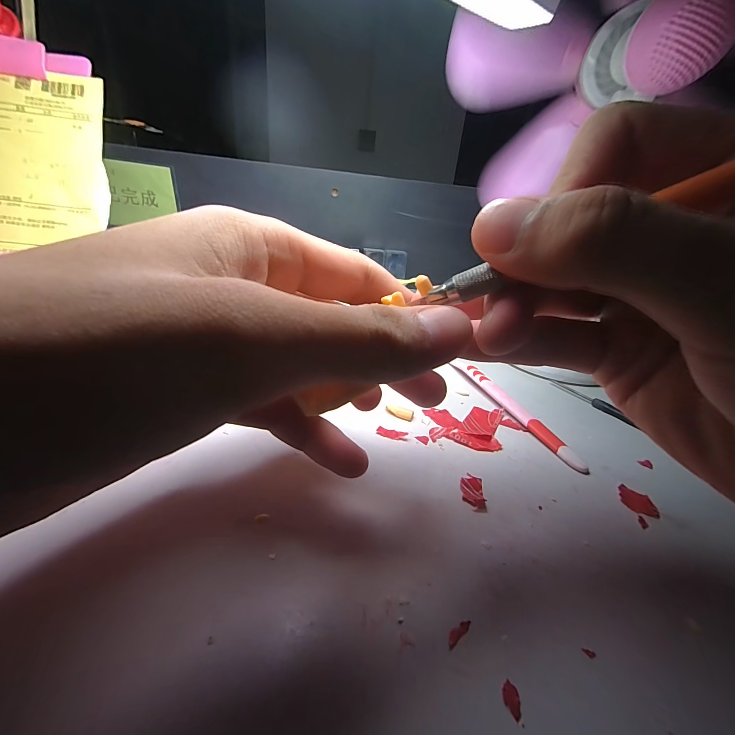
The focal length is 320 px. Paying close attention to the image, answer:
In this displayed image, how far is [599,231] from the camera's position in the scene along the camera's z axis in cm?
6.6

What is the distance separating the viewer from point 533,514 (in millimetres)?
130

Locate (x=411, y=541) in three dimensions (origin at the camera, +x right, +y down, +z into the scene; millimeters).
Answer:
(16, 62, 115)

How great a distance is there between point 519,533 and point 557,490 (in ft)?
0.117

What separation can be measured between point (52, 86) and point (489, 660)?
455mm

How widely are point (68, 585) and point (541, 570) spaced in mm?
145

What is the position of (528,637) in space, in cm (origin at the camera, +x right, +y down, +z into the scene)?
(4.5, 7.6, 9.0)

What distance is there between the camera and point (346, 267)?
111 mm

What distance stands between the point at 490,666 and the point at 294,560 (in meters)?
0.061

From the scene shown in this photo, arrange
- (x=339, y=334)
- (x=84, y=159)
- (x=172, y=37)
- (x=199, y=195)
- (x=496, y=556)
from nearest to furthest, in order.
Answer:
(x=339, y=334) < (x=496, y=556) < (x=84, y=159) < (x=172, y=37) < (x=199, y=195)

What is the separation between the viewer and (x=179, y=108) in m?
0.416

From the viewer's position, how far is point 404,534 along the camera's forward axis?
0.386 ft

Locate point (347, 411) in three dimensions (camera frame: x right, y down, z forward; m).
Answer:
(-0.011, 0.025, 0.182)

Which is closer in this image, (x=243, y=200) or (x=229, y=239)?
(x=229, y=239)

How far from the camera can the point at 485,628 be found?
92mm

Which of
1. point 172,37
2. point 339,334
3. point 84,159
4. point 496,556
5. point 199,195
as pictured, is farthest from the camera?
point 199,195

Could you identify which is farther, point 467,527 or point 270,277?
point 467,527

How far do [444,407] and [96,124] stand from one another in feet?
1.182

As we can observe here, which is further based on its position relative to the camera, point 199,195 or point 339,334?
point 199,195

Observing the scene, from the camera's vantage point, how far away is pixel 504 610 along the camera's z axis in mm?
97

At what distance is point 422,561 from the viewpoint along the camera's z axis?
0.109 m

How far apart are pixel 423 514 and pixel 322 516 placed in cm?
3.9

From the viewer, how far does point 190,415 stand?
106 millimetres
